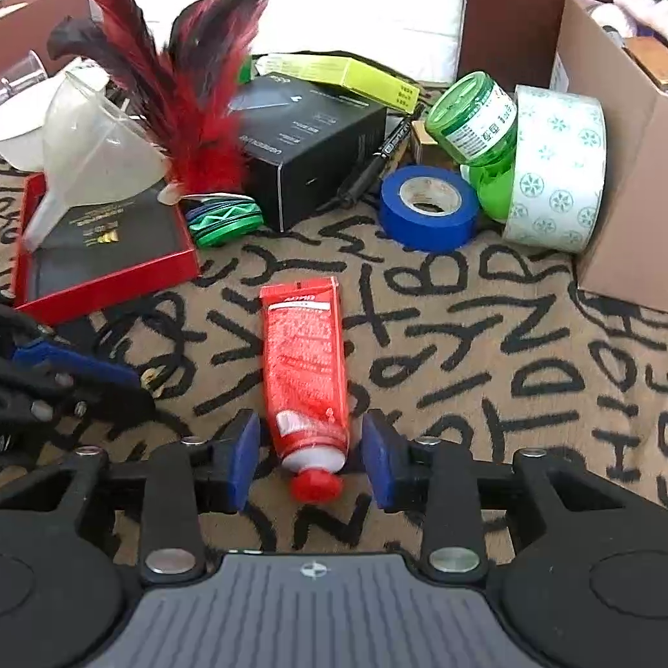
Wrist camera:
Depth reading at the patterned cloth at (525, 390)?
19.4cm

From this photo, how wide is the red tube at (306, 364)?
3.1cm

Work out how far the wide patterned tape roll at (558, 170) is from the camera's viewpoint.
20.2cm

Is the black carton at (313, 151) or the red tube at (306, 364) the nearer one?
the red tube

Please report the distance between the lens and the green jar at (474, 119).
20.8cm

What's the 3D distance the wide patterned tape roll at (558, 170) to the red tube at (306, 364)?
14.8cm

